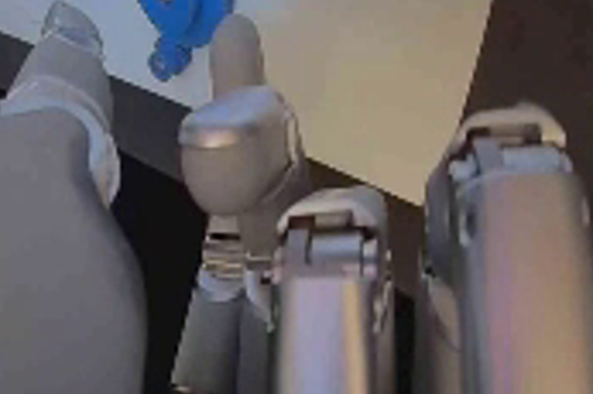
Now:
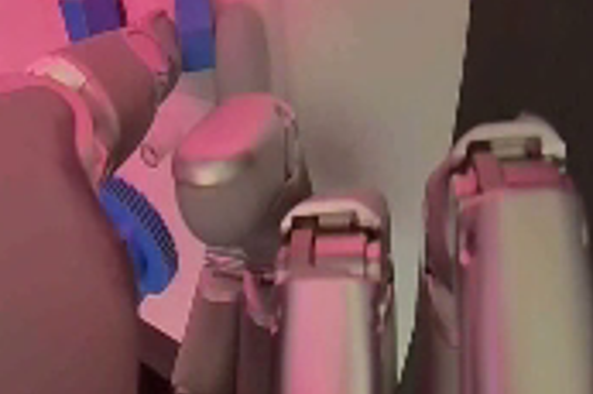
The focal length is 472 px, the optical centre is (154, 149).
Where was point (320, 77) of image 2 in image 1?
out of view
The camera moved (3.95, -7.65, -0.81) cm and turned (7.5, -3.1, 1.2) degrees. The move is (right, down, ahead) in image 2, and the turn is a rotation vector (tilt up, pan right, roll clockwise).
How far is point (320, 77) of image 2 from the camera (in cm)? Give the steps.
In image 1: out of view, so can't triangulate
Depth by eye ≈ 13.3 cm
